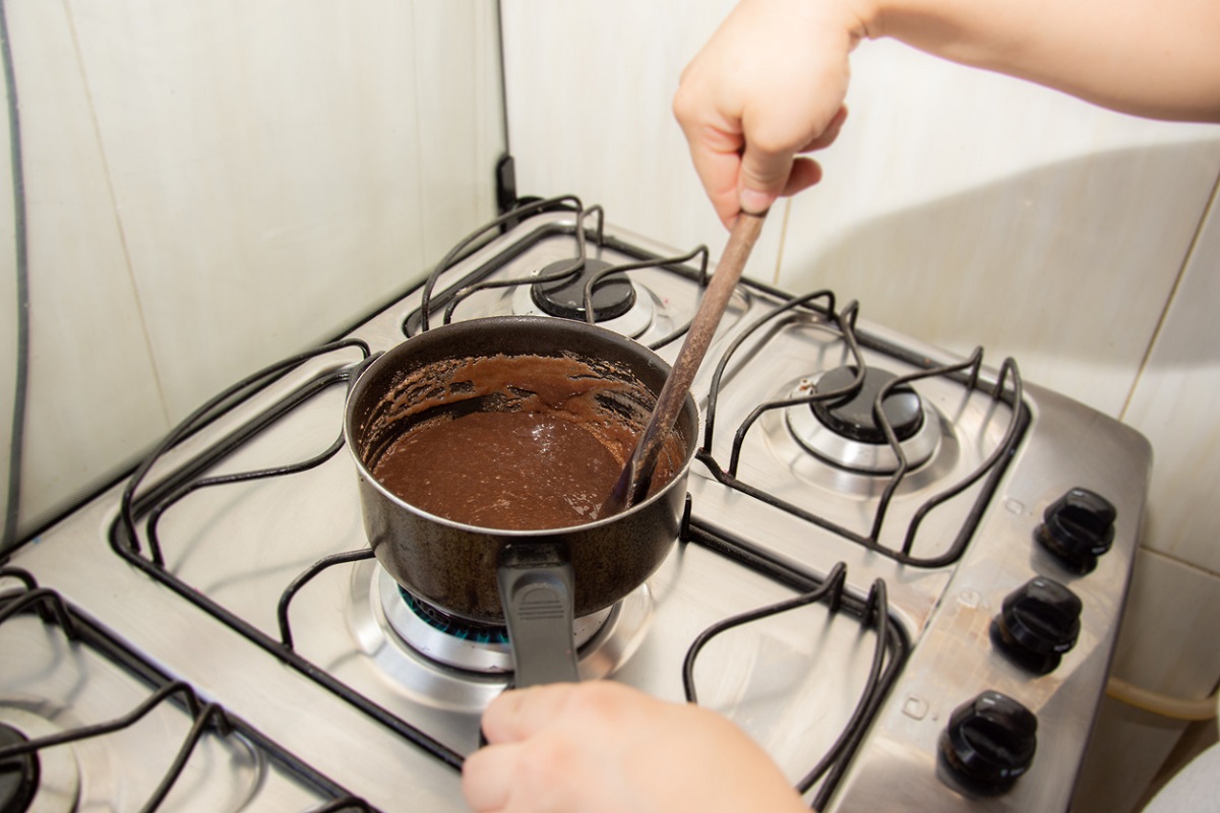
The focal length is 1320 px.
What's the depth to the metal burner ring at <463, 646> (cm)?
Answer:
68.0 centimetres
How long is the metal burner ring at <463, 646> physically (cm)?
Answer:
10.2 centimetres
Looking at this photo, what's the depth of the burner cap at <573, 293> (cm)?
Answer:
89.1 centimetres
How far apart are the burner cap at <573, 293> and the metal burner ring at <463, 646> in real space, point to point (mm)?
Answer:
296 millimetres
